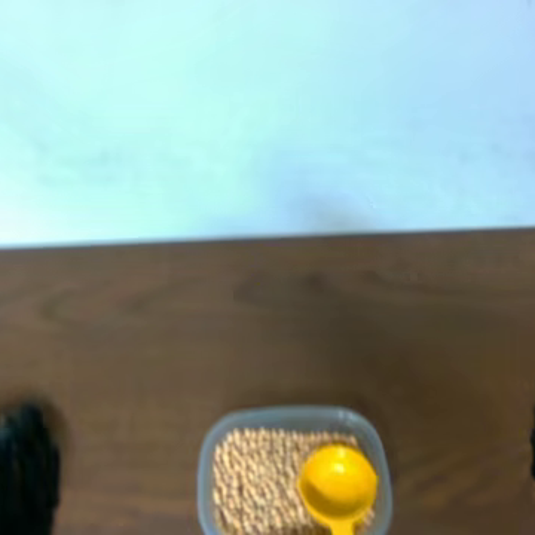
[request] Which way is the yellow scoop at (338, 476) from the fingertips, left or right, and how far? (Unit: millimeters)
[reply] 53 mm right
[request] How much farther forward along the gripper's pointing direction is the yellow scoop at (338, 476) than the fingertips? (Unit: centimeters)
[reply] 23.6 cm
